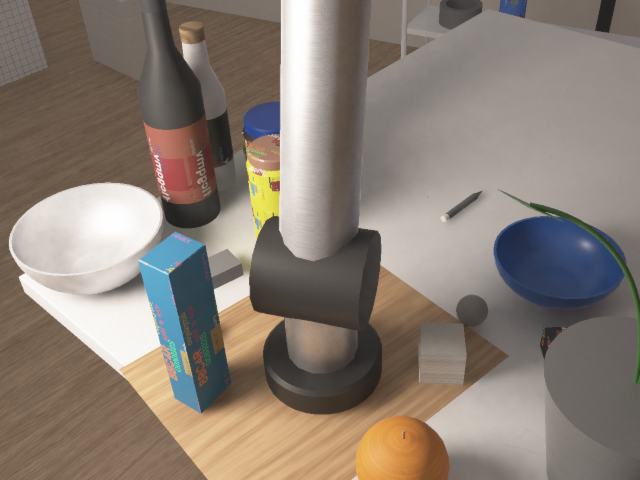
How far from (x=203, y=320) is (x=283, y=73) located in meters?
0.238

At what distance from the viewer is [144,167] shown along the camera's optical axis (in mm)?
2808

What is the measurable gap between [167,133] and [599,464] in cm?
58.8

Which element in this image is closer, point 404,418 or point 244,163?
point 404,418

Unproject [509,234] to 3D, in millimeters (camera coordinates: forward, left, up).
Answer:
(858, -226, 7)

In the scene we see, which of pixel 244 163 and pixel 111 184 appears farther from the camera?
pixel 244 163

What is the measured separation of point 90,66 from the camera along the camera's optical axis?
3540mm

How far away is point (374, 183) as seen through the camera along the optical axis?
39.92 inches

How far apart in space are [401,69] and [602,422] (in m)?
0.875

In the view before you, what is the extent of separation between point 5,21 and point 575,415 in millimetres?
3400

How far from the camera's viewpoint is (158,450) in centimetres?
179.4

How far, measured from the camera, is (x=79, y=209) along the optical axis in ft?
3.038

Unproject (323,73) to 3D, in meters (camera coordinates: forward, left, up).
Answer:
(0.556, -0.003, 0.129)

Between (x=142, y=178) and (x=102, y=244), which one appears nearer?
(x=102, y=244)

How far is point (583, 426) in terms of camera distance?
53.1 cm

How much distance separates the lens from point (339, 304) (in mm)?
621

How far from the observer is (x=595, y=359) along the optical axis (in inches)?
22.85
